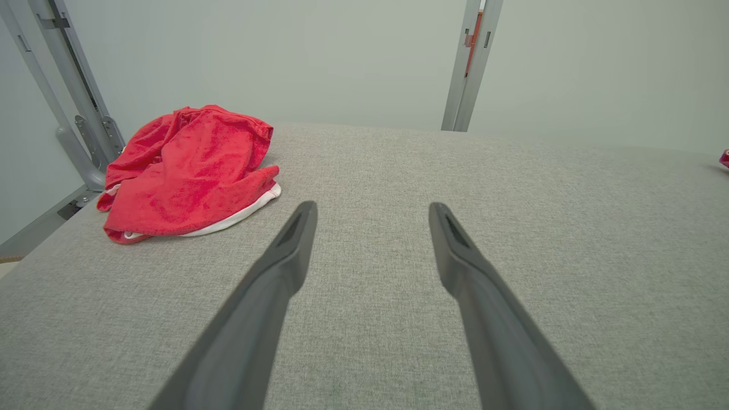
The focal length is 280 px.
Operator: For my lab report, what is the width of the garment at (188, 187) (centimetres)? Reply in plain English.
Robot: Around 17.6 cm, I'd say.
Operator: What distance separates the garment at (188, 187) from the camera (centimetres)? Reply in plain English.
Robot: About 25.6 cm.
Operator: Find the distance between the garment at (188, 187) and the metal bracket at (110, 124). [centimetres] Reply in plain English.
Robot: About 82.4 cm, straight-line.
